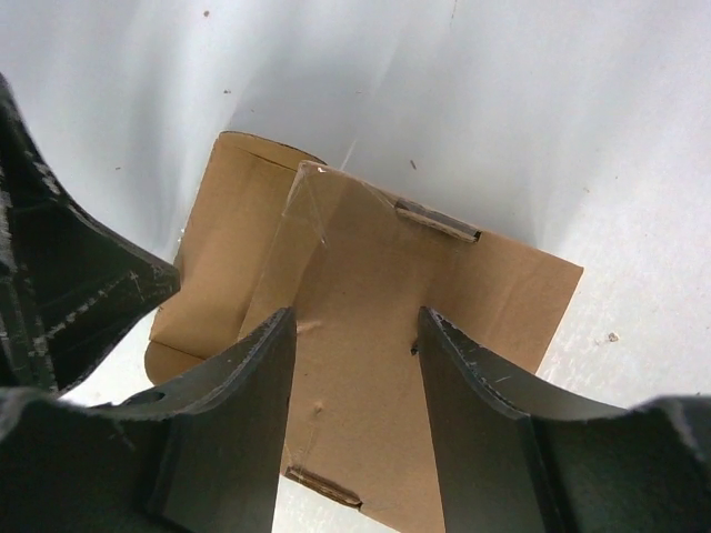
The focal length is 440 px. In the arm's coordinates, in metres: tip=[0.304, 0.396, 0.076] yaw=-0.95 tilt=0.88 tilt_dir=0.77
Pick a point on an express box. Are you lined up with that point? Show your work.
Express box: at (367, 244)
Where the gripper would land if lowered vertically: (357, 318)
Error right in the picture ≈ 0.004 m
Error up in the picture ≈ 0.026 m
Picture right, in the arm's axes = (cos(yaw), sin(yaw)) = (cos(-0.95), sin(-0.95)) = (0.582, -0.813)
Picture up, in the arm's axes = (-sin(yaw), cos(yaw)) = (0.813, 0.582)
Move = error right × picture right + error up × picture up = 0.004 × (0.582, -0.813) + 0.026 × (0.813, 0.582) = (0.023, 0.012) m
Goal = tip + move = (0.304, 0.396) + (0.023, 0.012) = (0.327, 0.408) m
Distance to move = √(0.023² + 0.012²) = 0.026 m
Lined up (within 0.02 m)? 0.026 ≥ 0.02, so no
